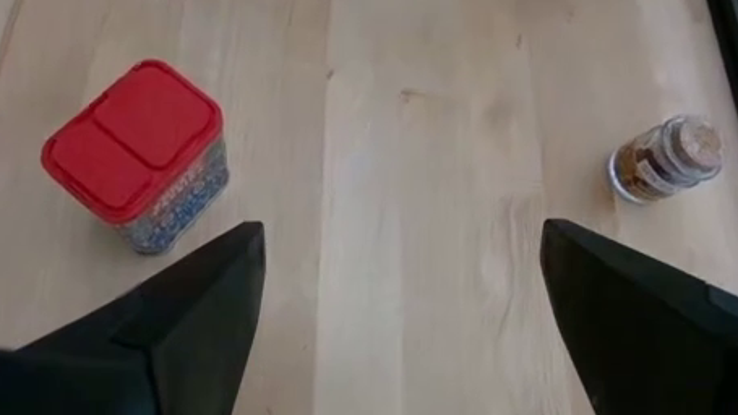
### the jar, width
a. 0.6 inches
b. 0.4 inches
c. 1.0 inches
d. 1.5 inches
d

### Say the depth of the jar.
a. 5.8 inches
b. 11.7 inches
b

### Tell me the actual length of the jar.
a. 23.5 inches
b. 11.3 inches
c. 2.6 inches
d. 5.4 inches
c

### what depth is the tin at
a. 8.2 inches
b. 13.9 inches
a

